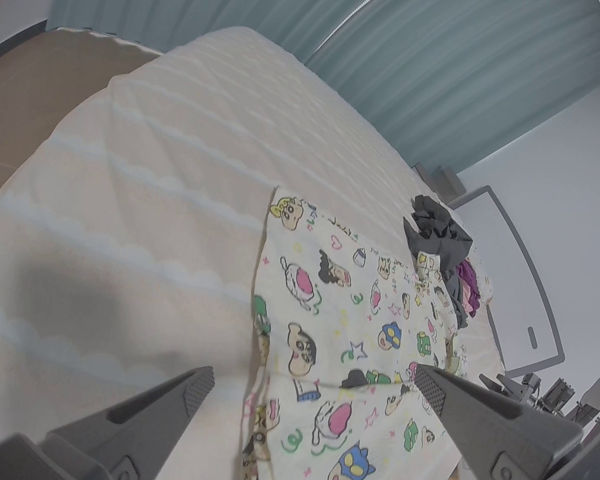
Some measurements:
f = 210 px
**Question:** Identify the one closer to the camera: the spot at pixel x=486, y=200 or the spot at pixel x=157, y=206. Reply in plain English.
**Answer:** The spot at pixel x=157, y=206 is closer to the camera.

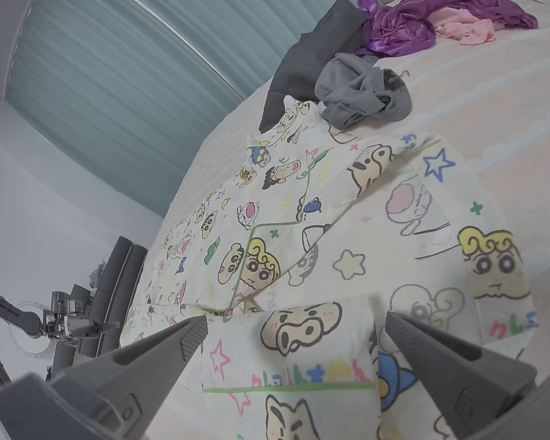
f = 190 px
**Question:** Identify the one closer to the camera: the spot at pixel x=412, y=339 or the spot at pixel x=427, y=228. Reply in plain English.
**Answer:** The spot at pixel x=412, y=339 is closer to the camera.

